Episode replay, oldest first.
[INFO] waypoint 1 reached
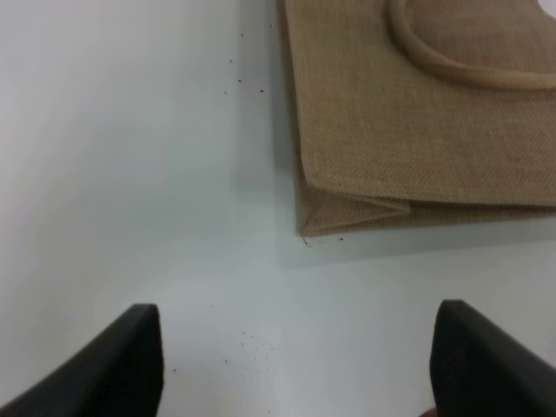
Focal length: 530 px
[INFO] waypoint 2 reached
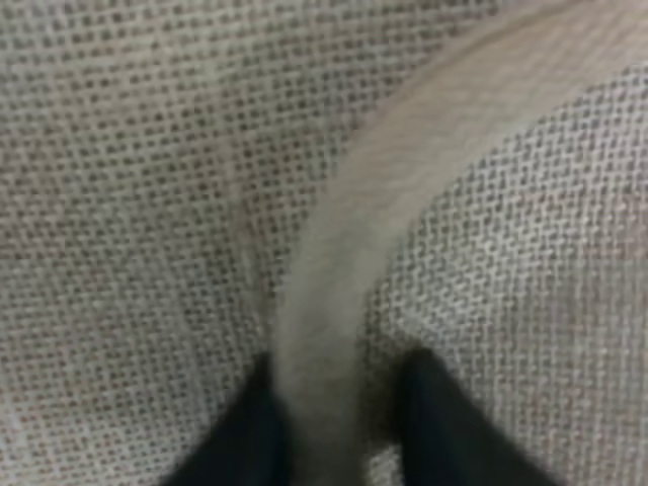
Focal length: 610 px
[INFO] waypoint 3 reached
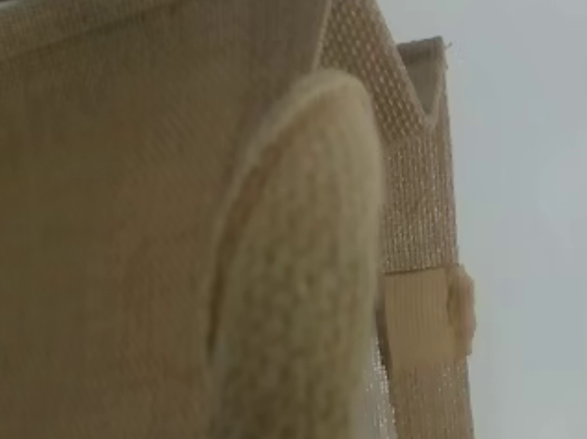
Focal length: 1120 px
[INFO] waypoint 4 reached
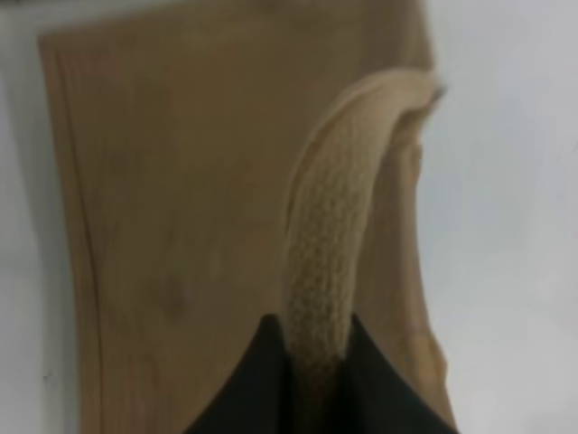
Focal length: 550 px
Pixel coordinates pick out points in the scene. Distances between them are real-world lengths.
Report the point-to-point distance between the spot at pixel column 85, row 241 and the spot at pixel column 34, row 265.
It comes to 4.0 centimeters.
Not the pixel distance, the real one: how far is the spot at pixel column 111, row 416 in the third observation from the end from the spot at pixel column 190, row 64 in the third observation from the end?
~5.8 centimeters
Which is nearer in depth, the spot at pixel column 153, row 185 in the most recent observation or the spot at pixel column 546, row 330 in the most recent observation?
The spot at pixel column 153, row 185 in the most recent observation is in front.
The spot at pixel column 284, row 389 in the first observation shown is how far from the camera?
Approximately 35.0 centimeters.
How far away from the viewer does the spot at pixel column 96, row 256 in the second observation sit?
9.0 centimeters.
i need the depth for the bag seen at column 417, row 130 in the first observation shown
Maybe 40.3 centimeters.
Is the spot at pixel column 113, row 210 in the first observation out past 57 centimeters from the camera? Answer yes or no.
No
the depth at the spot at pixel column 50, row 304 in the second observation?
9.3 centimeters, roughly.
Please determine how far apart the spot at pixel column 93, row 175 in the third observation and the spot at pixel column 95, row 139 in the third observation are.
Around 1.3 centimeters.
